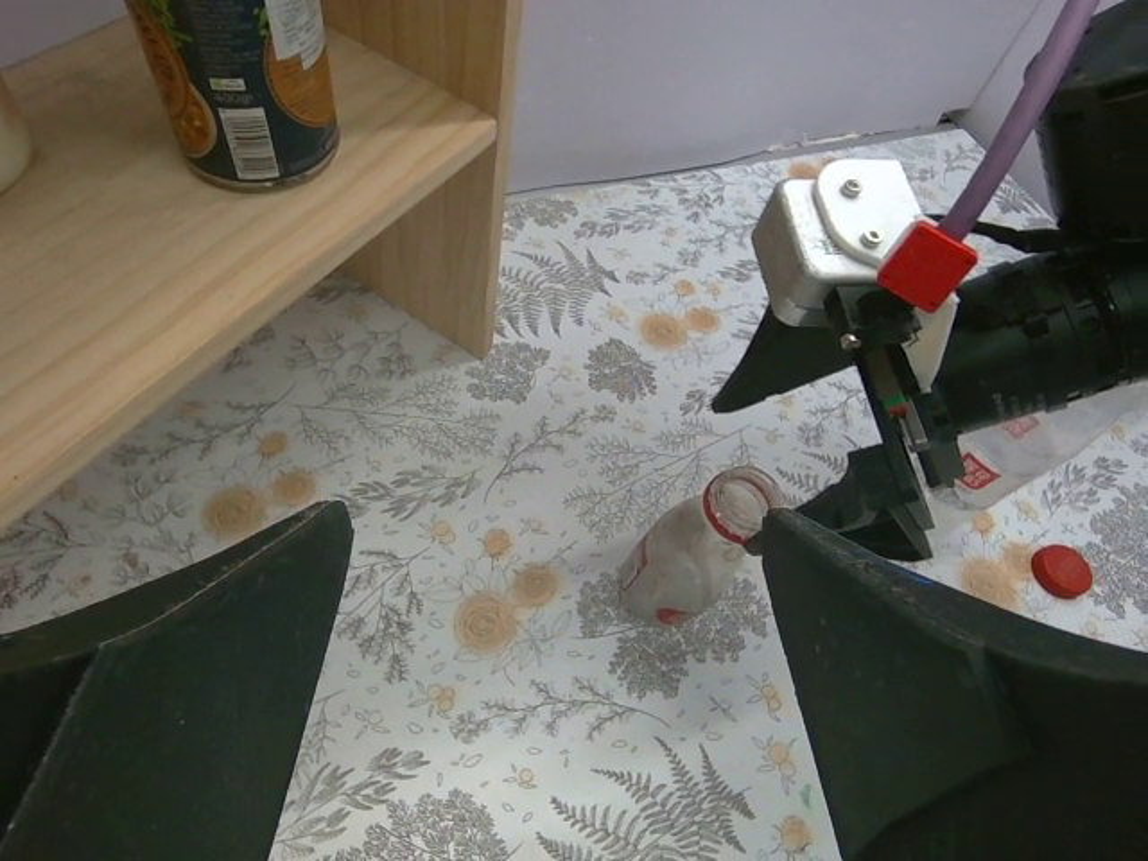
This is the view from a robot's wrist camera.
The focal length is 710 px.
(1) Which side edge of the image is the red cap @ 1062,569 close to, left or right?
Solution: right
(2) If I exchange the positions of the red cap @ 1062,569 and the bottle @ 687,560, which way does the bottle @ 687,560 travel in this photo, left or right?
Solution: right
